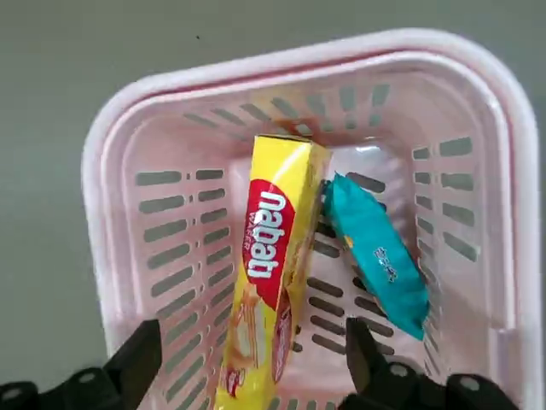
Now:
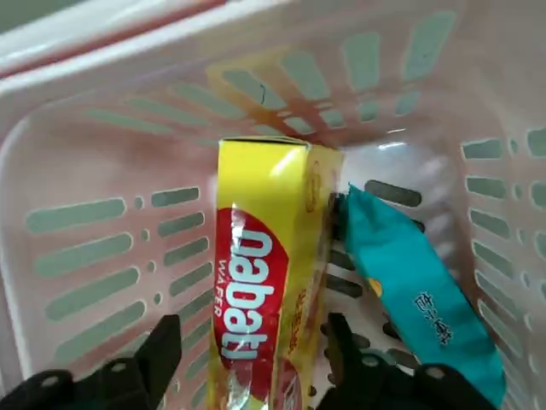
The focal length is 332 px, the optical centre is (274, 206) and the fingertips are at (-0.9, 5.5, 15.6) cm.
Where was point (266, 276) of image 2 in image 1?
[280, 223]
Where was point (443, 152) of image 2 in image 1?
[401, 155]
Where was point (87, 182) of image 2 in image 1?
[165, 158]
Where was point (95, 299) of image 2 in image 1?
[164, 235]
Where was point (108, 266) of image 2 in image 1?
[171, 216]
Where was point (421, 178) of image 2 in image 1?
[384, 172]
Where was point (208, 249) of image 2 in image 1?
[227, 216]
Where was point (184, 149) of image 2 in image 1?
[221, 143]
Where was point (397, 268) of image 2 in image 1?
[363, 229]
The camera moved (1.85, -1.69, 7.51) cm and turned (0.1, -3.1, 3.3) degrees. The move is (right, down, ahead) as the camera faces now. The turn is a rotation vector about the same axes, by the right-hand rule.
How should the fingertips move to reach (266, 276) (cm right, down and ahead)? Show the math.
In image 1: (280, 223)
Lens distortion: small
Corrected for the turn = (280, 223) rotated by (-0.1, 3.1, -3.3) degrees = (299, 223)
Parallax in y = 223 - 276 = -53 px
Pixels from centre = 223 - 206 = 17 px
Depth = (focal length × move down - pixels from centre × move ahead) / parallax = (332 × (-1.69) - 17 × 7.51) / (-53) = (-561.08 - 127.67) / (-53) = -688.75 / (-53) = 13.0 cm
Right of the camera = (x - centre x) × depth / focal length = (266 - 274) × 13.0 / 332 = -0.3 cm
Down from the camera = (y - centre y) × depth / focal length = (276 - 206) × 13.0 / 332 = 2.7 cm
From the fingertips = (right, down, depth) - fingertips = (-0.3, 2.7, 13.0) - (-0.9, 5.5, 15.6) = (0.6, -2.8, -2.6) cm
Between the fingers? no
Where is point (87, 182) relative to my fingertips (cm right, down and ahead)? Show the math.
In image 1: (165, 158)
Lens distortion: small
Corrected for the turn = (165, 158) rotated by (-0.1, 3.1, -3.3) degrees = (182, 165)
Parallax in x = 182 - 87 = 95 px
Pixels from centre = 182 - 274 = -92 px
Depth = (focal length × move right - pixels from centre × move ahead) / parallax = (332 × 1.85 - (-92) × 7.51) / 95 = (614.2 - (-690.92)) / 95 = 1305.12 / 95 = 13.7 cm
Right of the camera = (x - centre x) × depth / focal length = (87 - 274) × 13.7 / 332 = -7.7 cm
Down from the camera = (y - centre y) × depth / focal length = (182 - 206) × 13.7 / 332 = -1.0 cm
From the fingertips = (right, down, depth) - fingertips = (-7.7, -1.0, 13.7) - (-0.9, 5.5, 15.6) = (-6.8, -6.5, -1.9) cm
Between the fingers? no
